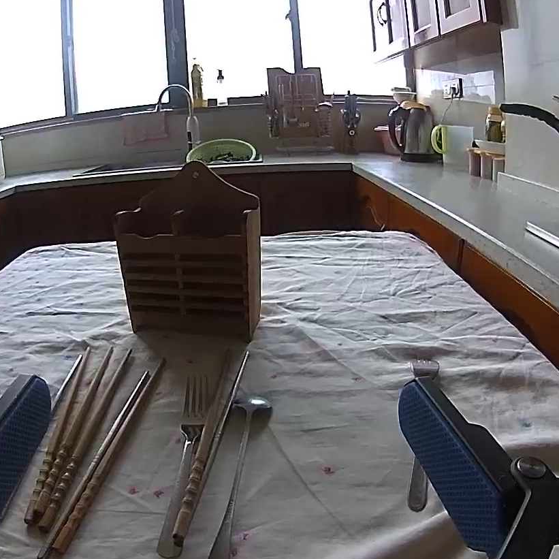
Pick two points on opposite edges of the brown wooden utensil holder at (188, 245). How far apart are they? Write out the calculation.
True size: about 19.2 cm
Edges: (187, 163), (187, 331)
Apparent size = 331 - 163 = 168 px
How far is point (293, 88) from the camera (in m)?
1.818
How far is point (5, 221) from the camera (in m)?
1.629
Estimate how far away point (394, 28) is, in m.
1.544
